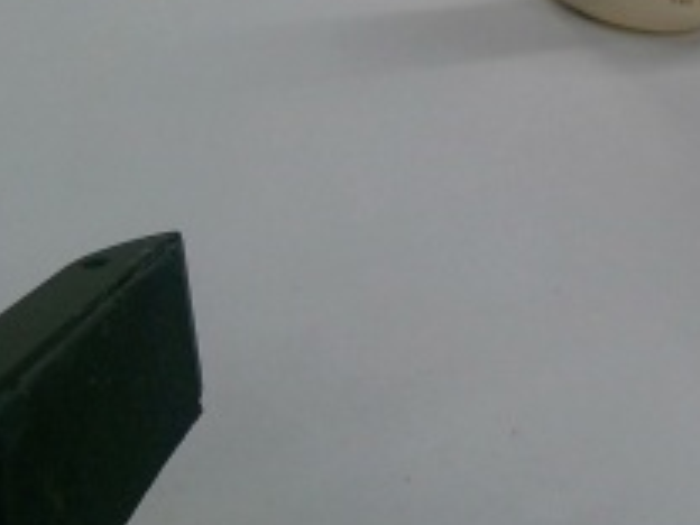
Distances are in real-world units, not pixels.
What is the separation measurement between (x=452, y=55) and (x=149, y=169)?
0.15m

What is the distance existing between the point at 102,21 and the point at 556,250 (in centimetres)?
21.9

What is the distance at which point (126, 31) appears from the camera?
0.32 m

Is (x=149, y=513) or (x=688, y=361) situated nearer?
(x=149, y=513)

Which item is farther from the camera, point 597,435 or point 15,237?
point 15,237

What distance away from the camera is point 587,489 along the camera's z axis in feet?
0.53

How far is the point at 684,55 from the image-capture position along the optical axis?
0.34 meters

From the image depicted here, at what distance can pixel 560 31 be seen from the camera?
0.35 meters

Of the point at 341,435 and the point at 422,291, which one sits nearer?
the point at 341,435

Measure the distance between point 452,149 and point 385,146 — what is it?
2.4 cm

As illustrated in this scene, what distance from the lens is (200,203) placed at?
0.770ft

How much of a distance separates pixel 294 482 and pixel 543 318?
82mm

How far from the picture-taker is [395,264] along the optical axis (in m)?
0.22

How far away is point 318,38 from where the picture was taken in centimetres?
32.6

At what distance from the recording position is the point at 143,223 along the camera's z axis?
0.23 metres

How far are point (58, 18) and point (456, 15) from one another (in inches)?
6.87

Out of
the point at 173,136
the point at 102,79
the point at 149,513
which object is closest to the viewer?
the point at 149,513

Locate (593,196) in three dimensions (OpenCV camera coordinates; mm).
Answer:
(86, -23, 246)

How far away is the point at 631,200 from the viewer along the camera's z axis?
24.5 cm

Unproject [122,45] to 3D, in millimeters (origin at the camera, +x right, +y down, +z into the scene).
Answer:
(-89, -87, 310)

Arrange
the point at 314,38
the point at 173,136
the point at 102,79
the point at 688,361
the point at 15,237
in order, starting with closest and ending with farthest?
the point at 688,361 → the point at 15,237 → the point at 173,136 → the point at 102,79 → the point at 314,38

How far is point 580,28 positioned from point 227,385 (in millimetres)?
267

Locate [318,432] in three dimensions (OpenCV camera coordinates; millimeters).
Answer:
(-7, 39, 173)
